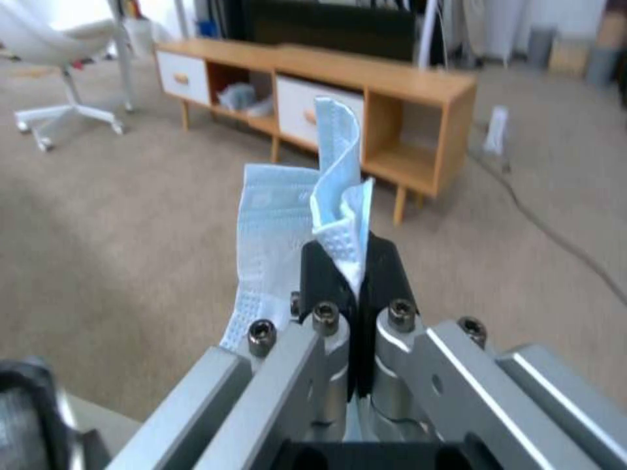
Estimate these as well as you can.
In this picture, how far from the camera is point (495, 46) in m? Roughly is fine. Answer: About 3.3 m
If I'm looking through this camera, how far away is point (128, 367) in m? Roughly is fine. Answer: About 0.8 m
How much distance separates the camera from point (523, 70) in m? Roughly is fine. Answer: About 3.1 m
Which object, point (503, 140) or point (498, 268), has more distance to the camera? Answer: Point (503, 140)
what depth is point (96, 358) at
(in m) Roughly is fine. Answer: About 0.8 m
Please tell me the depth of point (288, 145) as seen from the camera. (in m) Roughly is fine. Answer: About 1.8 m
